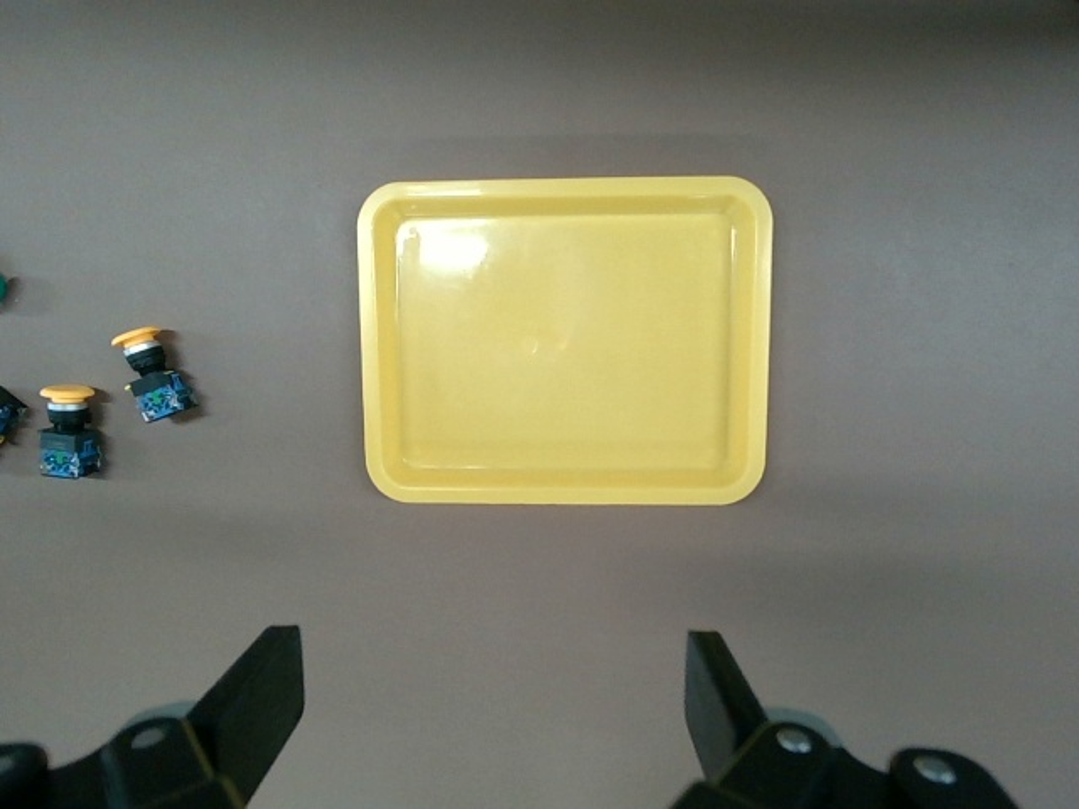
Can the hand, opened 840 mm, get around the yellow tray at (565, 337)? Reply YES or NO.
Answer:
YES
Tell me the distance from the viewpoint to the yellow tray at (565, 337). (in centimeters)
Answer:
55.9
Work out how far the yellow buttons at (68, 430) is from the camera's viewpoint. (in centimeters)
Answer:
56.7
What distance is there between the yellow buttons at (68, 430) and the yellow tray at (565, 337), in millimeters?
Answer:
443
